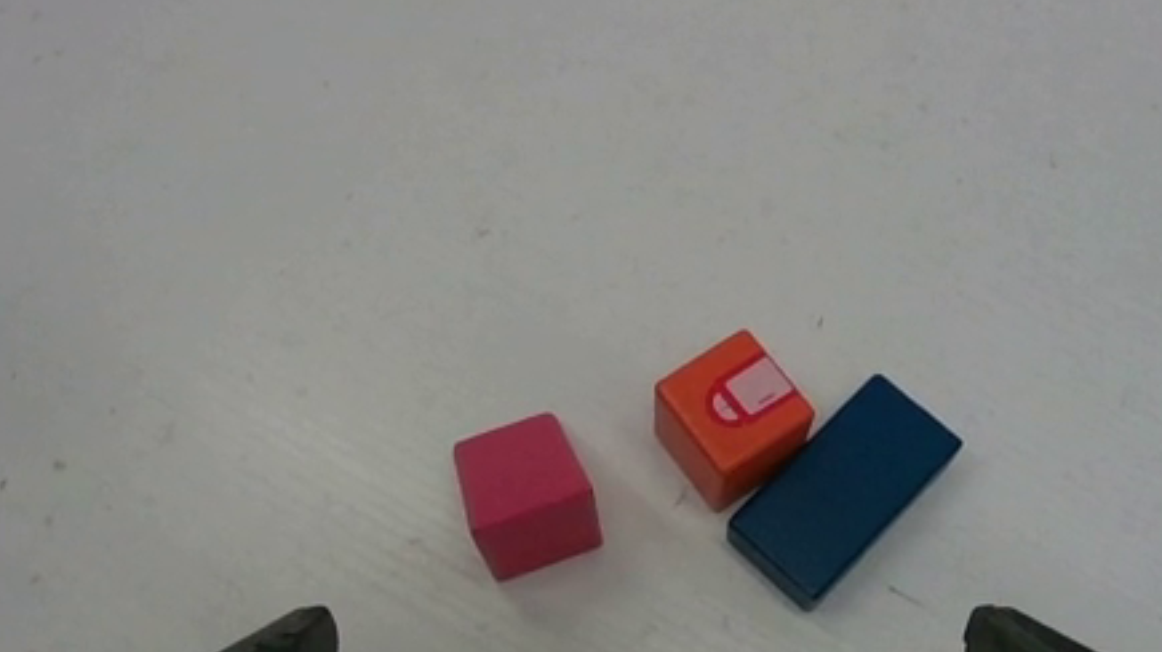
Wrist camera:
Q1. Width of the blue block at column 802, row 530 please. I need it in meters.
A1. Somewhere near 0.028 m.

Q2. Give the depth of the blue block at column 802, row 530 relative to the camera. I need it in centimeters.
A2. Somewhere near 26.1 cm.

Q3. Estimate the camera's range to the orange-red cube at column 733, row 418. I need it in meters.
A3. About 0.256 m.

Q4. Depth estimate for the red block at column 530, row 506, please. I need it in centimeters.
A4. Estimated at 23.9 cm.

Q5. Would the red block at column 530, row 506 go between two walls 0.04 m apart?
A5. yes

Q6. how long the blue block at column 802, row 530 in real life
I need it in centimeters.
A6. around 6.0 cm

